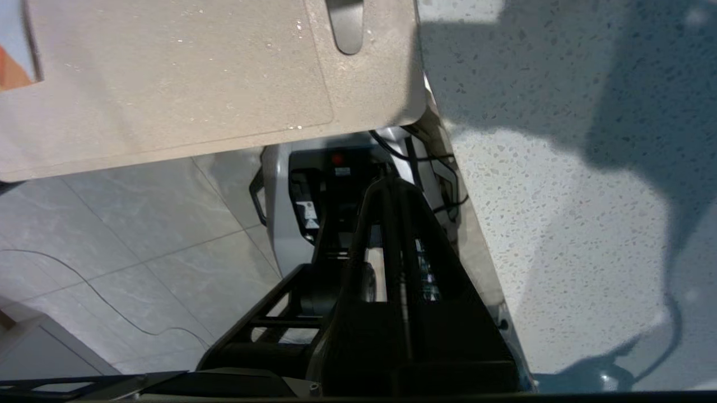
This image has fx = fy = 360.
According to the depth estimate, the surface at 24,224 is 166.0 centimetres from the camera.
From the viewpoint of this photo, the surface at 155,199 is 145.1 centimetres away.
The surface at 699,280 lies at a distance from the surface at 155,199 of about 160.2 centimetres.
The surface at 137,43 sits 22.8 centimetres from the camera.
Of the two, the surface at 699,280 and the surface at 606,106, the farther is the surface at 699,280.
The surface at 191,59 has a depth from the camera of 22.9 centimetres.
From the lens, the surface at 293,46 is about 21.5 centimetres away.
